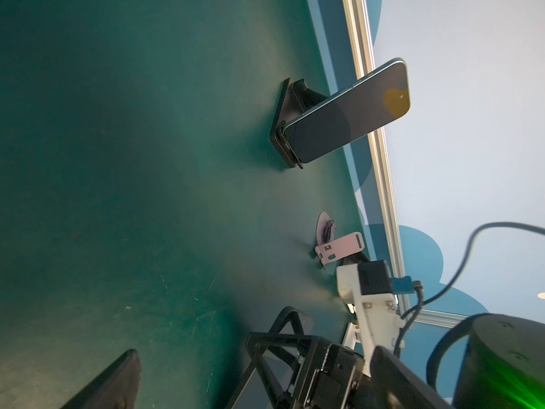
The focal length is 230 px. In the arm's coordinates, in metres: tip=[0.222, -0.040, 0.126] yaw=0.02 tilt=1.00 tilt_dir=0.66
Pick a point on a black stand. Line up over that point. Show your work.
Black stand: pixel (286, 106)
Going straight down, the gripper lands at: (128, 308)
Gap right in the image: about 0.205 m
Gap up in the image: about 0.225 m
Image right, in the arm's axes = (cos(yaw), sin(yaw)) = (cos(0.02), sin(0.02)) = (1.000, 0.020)
Image up, in the arm's axes = (-sin(yaw), cos(yaw)) = (-0.020, 1.000)
Move = gap right * image right + gap up * image up = 0.205 * (1.000, 0.020) + 0.225 * (-0.020, 1.000) = (0.200, 0.229) m
New position = tip + move = (0.222, -0.040) + (0.200, 0.229) = (0.422, 0.189) m
Distance to move = sqrt(0.200^2 + 0.229^2) = 0.304 m
Lined up before moving (within 0.02 m)? 0.304 >= 0.02, so no
